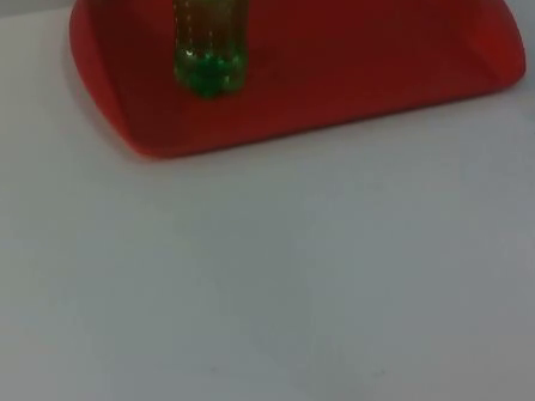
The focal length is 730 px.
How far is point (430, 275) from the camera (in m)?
0.502
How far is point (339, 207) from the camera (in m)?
0.545
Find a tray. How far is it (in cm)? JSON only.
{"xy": [352, 72], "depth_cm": 64.1}
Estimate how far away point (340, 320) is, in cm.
48.0
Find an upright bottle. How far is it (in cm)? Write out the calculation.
Position in the image: (208, 37)
Endpoints: (175, 34), (247, 34)
Size in the image = 247 - 175 = 72 px
Real size ~ 5.8 cm
Depth = focal length * real size / size in the image = 730 * 5.8 / 72 = 58.8 cm
